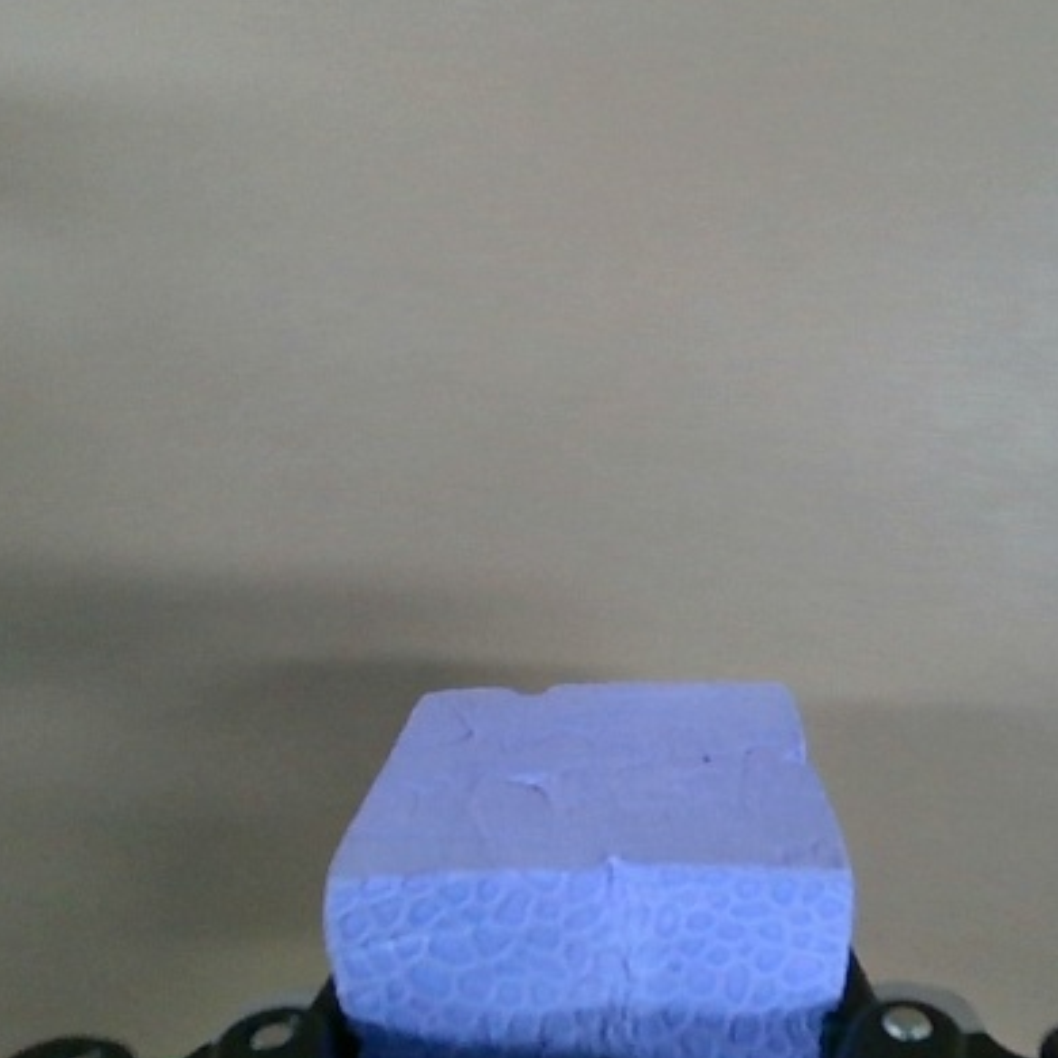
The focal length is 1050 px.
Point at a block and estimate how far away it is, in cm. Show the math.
Pixel: (592, 899)
Edge pixels: (326, 936), (850, 931)
Size in the image = √((850 - 326)² + (936 - 931)²) = 524 px
Actual size ≈ 5.6 cm
Depth = focal length × actual size / size in the image = 1050 × 5.6 / 524 = 11.2 cm
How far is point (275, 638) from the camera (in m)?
0.271
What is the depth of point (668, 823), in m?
0.118
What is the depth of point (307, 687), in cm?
27.1
